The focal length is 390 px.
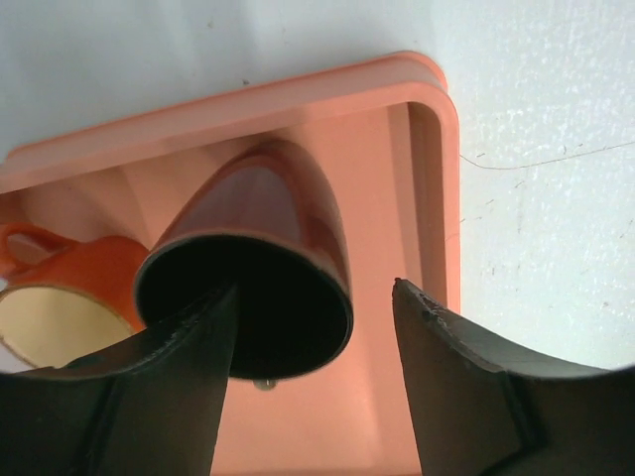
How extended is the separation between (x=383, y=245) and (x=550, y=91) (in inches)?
4.18

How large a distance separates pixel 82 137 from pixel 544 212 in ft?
0.791

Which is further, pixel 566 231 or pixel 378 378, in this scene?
pixel 378 378

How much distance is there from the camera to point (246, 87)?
7.05 inches

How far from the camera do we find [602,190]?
0.670ft

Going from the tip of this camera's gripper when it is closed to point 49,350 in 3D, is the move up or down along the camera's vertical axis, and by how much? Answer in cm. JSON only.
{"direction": "down", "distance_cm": 3.5}

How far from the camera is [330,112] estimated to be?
150 millimetres

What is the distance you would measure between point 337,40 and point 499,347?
0.468 ft

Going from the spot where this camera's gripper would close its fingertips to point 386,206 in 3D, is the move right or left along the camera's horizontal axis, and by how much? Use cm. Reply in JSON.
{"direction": "right", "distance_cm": 3.5}

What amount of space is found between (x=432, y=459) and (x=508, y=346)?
4.0cm

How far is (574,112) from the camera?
0.596 feet

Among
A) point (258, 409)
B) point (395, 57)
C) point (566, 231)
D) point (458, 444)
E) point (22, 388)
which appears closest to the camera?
point (22, 388)

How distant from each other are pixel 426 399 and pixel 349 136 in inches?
4.57

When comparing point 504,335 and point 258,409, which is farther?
point 258,409

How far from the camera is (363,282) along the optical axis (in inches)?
8.78

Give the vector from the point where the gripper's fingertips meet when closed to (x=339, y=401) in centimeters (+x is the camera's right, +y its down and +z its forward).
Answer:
(1.6, 10.1, 13.7)

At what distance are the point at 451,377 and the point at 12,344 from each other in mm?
198

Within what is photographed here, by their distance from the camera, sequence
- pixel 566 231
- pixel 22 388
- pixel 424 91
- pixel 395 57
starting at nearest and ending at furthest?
pixel 22 388, pixel 424 91, pixel 395 57, pixel 566 231

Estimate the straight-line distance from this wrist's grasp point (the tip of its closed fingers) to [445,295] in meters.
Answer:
0.086

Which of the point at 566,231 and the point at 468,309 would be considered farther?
the point at 468,309

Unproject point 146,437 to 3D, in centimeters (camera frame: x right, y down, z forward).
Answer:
(-3.2, 3.6, 7.1)

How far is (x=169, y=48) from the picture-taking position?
0.561ft

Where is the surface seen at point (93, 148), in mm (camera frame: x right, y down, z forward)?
(-100, -41, 169)

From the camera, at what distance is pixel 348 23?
16.4 centimetres

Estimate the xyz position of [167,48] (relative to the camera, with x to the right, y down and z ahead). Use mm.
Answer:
(-68, -86, 171)

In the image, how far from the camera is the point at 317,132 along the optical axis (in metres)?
0.175

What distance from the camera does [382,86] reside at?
14.6 centimetres
